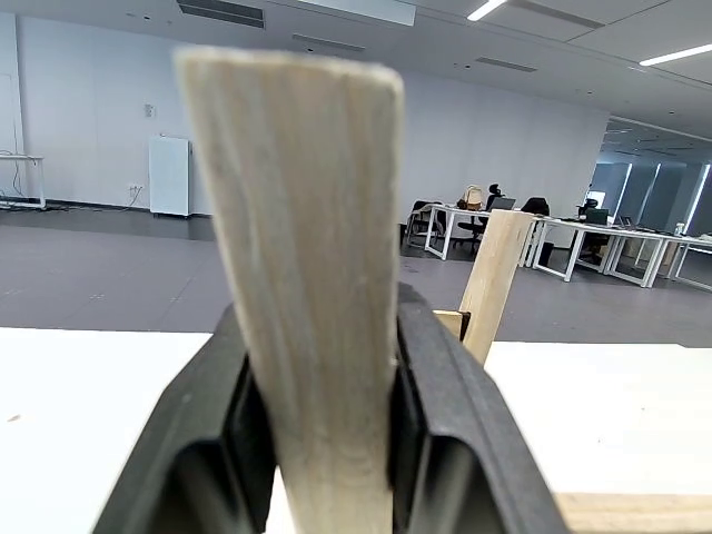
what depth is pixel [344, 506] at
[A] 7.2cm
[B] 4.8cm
A
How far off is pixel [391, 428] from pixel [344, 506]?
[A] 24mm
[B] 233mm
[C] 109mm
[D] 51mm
A
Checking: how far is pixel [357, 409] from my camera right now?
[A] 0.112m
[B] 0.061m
B
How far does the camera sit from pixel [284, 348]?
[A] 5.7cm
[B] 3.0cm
A
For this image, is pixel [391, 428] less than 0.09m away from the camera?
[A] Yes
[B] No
A
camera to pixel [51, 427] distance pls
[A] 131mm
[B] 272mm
B
